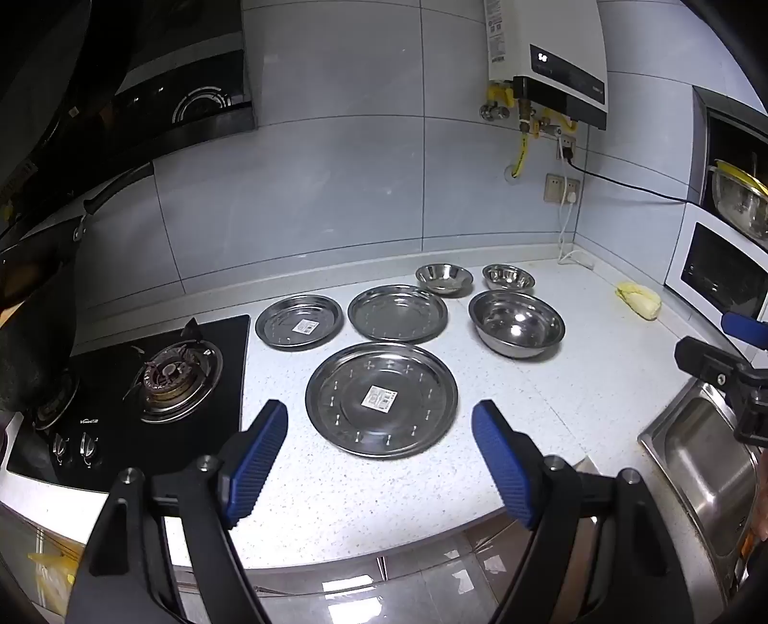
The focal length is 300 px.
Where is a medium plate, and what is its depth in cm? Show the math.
Location: (397, 312)
Edges: (347, 308), (447, 318)
Apparent size = √((447 - 347)² + (318 - 308)²) = 100 px
Actual size ≈ 19.4 cm
Depth = focal length · actual size / apparent size = 300 · 19.4 / 100 = 58.2 cm
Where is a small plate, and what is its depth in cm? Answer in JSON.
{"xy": [299, 328], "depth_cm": 55.2}
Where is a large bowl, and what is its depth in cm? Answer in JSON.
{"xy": [516, 323], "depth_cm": 53.0}
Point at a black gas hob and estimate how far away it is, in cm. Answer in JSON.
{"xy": [159, 384], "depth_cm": 38.1}
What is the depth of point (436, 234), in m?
0.697
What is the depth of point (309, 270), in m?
0.652
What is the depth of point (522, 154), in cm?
57.8
